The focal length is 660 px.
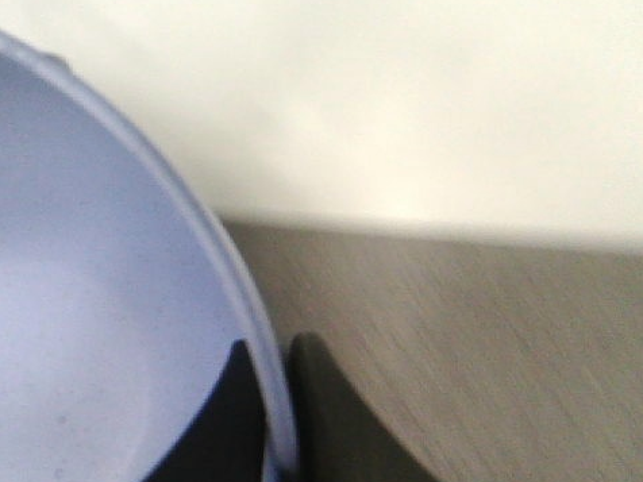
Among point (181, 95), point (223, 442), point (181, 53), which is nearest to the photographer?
point (223, 442)

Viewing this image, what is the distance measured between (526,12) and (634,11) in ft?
0.16

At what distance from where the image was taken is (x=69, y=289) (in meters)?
0.17

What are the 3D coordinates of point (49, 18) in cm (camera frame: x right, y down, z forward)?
(-14.7, -12.1, 34.7)

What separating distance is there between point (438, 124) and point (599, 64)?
0.291 ft

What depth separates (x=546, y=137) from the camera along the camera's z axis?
39.7 centimetres

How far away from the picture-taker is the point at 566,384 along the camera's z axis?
38.9 cm

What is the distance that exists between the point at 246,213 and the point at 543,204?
7.91 inches

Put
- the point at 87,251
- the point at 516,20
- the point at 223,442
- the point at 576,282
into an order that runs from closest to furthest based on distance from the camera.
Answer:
the point at 223,442
the point at 87,251
the point at 516,20
the point at 576,282

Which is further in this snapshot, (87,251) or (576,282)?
(576,282)

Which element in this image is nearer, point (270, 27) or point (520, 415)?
point (270, 27)

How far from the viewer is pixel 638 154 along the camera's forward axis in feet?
1.33

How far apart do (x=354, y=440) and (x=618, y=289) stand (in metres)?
0.39

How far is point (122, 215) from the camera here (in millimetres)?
155

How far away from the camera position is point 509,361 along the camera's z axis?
0.40m

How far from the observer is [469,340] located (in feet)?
1.34

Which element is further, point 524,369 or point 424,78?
point 524,369

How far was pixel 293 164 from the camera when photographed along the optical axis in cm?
42.6

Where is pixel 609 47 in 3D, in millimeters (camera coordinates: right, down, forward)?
(146, -99, 344)

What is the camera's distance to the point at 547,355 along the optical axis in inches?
15.75

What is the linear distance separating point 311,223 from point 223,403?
37.8 centimetres

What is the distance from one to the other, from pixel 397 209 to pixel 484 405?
0.461 ft

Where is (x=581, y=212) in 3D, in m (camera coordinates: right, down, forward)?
(0.173, -0.019, 0.453)
